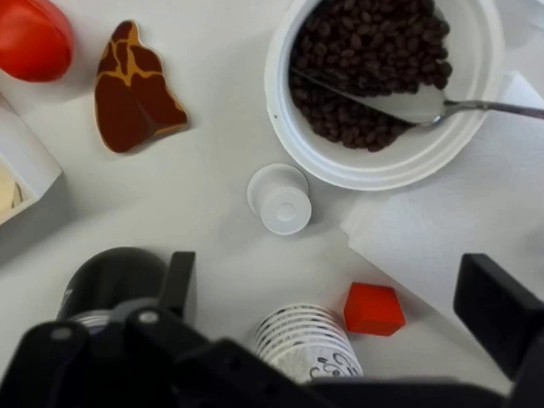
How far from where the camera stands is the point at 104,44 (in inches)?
13.43

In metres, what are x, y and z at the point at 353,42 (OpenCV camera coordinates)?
(0.056, -0.113, 0.350)

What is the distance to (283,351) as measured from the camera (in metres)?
0.403

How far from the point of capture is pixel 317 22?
33.7cm

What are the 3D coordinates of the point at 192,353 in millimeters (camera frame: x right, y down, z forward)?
(-15, 29, 93)

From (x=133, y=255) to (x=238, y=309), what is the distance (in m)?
0.120

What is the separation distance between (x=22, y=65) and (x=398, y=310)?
0.350 meters

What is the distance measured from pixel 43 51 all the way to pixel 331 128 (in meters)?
0.205

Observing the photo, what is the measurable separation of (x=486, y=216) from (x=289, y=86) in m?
0.205

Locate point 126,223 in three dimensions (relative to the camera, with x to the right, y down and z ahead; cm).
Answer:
(-12.1, 1.6, 39.6)

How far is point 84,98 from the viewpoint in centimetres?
35.3

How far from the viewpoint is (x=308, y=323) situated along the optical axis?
16.73 inches

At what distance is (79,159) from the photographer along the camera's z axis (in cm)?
37.0

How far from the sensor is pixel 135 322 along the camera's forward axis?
0.109m

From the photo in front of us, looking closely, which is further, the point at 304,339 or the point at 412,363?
the point at 412,363

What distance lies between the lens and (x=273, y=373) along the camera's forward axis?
0.089 metres

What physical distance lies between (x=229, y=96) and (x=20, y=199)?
165 millimetres

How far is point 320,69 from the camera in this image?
0.361m

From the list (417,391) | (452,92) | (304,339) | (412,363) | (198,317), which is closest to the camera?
(417,391)

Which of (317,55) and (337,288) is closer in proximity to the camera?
(317,55)

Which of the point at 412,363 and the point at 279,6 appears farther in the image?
the point at 412,363

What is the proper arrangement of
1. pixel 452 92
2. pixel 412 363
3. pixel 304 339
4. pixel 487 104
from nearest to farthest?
pixel 487 104 < pixel 452 92 < pixel 304 339 < pixel 412 363

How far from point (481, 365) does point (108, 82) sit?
44.5 centimetres
